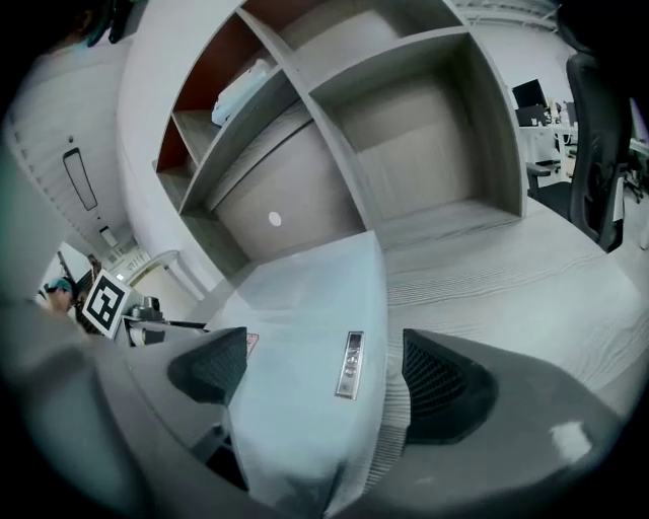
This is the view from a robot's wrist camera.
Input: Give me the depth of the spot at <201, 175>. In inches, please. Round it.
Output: 12 in.
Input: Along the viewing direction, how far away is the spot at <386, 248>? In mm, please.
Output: 247 mm.
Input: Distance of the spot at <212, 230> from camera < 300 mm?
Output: No.
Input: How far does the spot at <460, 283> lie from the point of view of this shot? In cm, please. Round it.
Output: 13 cm.
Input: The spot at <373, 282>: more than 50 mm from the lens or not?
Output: Yes.
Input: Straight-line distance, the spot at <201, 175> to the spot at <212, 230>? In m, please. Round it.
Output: 0.29 m.
